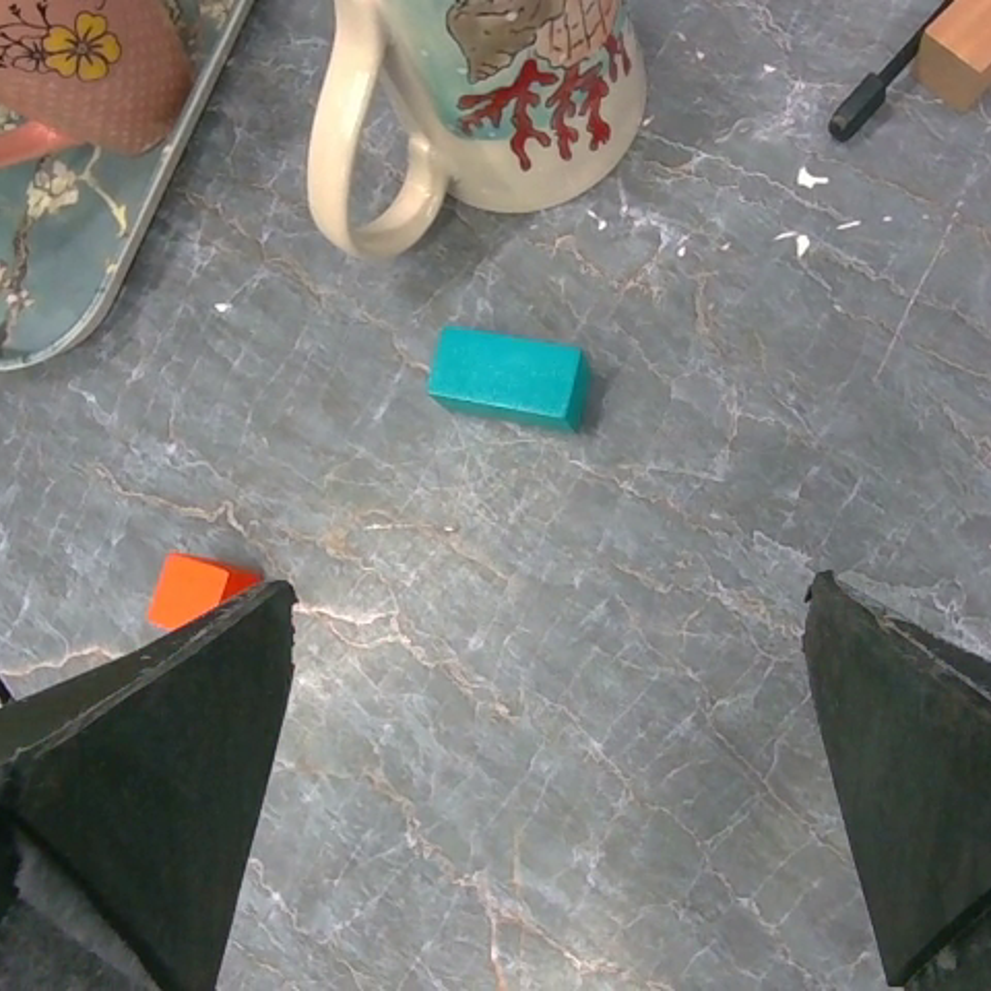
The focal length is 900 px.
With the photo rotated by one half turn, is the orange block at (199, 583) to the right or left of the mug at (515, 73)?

right

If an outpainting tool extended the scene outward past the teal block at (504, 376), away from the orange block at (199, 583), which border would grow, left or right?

right

